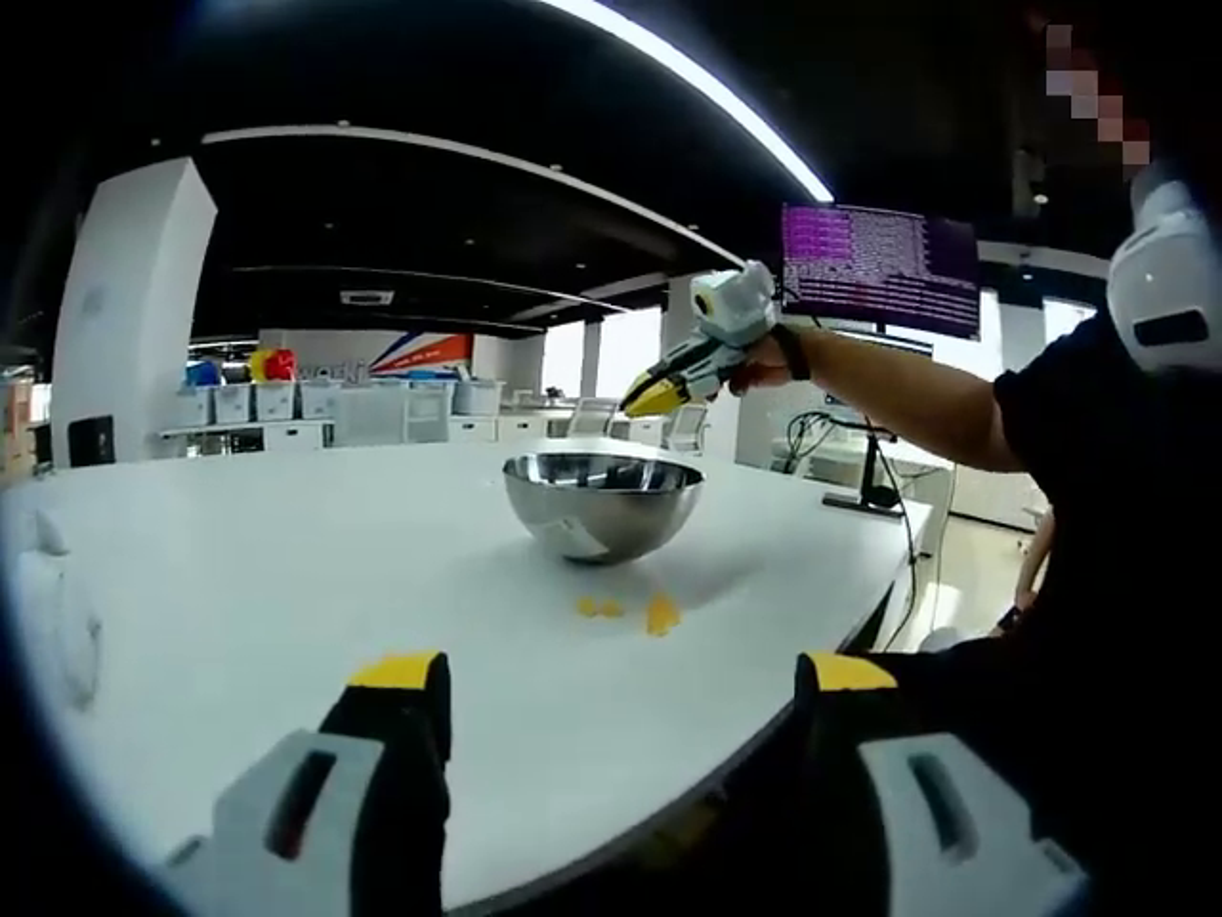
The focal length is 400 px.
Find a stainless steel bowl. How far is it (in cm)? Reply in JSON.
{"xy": [596, 507], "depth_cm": 31.1}
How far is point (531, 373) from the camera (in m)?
6.104
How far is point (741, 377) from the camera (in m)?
0.414
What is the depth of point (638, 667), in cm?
22.9
